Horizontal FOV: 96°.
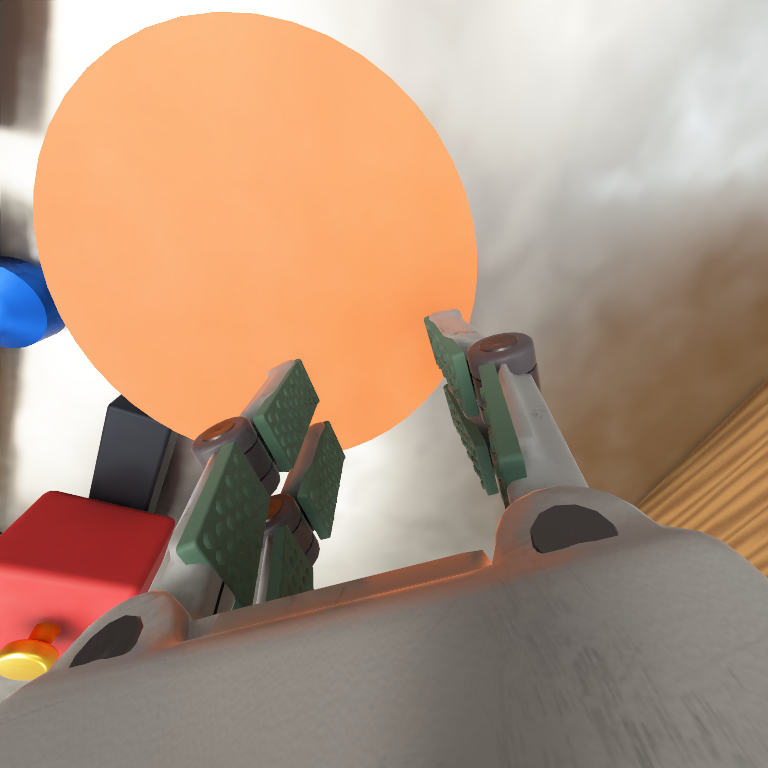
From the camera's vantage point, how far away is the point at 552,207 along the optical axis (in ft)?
1.02

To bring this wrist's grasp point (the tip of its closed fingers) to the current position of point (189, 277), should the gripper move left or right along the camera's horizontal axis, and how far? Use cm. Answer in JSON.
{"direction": "left", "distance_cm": 10.6}

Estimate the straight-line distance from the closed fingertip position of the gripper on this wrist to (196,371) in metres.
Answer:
0.14

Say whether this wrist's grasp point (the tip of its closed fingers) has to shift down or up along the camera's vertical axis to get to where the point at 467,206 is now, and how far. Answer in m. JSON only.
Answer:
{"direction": "up", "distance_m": 0.107}

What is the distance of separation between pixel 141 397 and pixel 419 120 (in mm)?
223

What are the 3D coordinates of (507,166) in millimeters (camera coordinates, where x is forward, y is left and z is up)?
(292, -105, 184)

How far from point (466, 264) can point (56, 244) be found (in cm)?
21.6

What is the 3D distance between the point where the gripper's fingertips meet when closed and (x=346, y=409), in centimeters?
11.2

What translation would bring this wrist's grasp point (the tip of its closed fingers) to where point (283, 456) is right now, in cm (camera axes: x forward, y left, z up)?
(-2.7, 2.9, -1.1)

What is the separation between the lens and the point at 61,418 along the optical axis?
350mm

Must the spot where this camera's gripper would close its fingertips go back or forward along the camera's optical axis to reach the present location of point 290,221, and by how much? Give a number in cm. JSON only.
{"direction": "forward", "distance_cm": 5.3}

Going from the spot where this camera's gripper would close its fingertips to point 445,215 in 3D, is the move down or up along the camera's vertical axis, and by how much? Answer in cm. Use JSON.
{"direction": "up", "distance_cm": 10.3}

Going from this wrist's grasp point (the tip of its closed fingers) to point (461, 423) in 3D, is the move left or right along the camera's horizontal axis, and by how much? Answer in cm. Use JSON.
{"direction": "right", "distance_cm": 2.7}

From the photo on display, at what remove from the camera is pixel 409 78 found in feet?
0.85

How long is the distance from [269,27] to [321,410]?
192 millimetres

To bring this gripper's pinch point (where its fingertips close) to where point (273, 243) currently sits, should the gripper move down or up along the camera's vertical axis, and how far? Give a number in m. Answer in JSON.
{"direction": "up", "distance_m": 0.086}

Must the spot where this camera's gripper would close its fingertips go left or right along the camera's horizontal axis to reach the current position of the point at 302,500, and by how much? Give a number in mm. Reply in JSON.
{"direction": "left", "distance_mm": 25}

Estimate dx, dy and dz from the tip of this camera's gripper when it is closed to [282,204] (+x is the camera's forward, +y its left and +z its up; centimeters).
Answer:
(4.9, 5.2, 10.3)

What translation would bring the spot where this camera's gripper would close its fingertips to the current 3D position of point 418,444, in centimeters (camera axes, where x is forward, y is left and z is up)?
(28.6, -4.2, -6.2)

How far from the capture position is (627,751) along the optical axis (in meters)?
0.02
